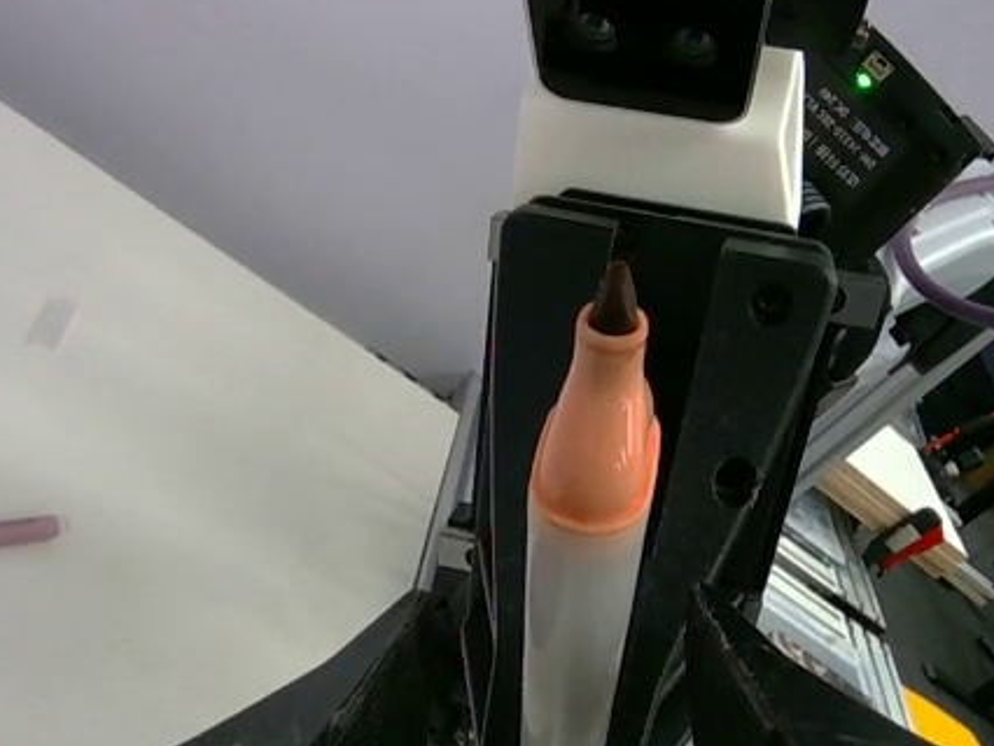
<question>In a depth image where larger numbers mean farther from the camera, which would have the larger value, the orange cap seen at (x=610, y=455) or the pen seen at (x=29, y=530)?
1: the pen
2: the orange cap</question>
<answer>1</answer>
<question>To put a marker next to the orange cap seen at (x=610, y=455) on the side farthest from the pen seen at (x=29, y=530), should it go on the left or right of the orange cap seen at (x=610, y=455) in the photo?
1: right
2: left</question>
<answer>1</answer>
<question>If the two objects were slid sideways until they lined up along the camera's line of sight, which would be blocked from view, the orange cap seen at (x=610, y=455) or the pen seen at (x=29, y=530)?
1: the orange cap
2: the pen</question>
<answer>2</answer>
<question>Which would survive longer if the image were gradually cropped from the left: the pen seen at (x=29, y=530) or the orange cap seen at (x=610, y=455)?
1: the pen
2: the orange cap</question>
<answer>2</answer>
